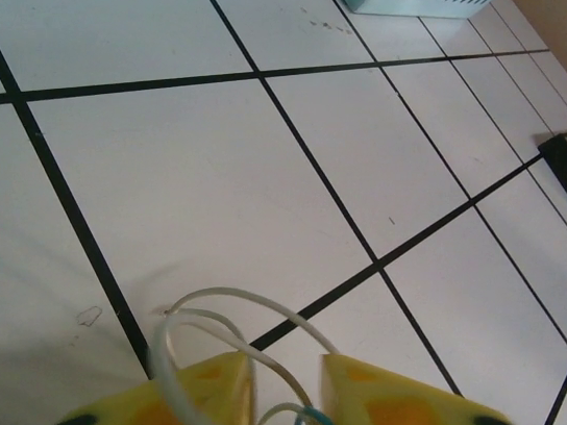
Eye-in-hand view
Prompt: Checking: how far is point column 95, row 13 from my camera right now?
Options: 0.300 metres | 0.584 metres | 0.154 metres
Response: 0.154 metres

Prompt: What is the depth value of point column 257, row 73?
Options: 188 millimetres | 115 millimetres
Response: 188 millimetres

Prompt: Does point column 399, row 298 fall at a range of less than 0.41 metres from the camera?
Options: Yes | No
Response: Yes

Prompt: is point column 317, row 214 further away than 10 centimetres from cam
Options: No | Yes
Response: Yes

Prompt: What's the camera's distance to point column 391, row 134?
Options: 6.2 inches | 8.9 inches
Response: 8.9 inches

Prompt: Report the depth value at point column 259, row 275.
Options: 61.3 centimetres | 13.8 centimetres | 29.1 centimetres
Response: 13.8 centimetres

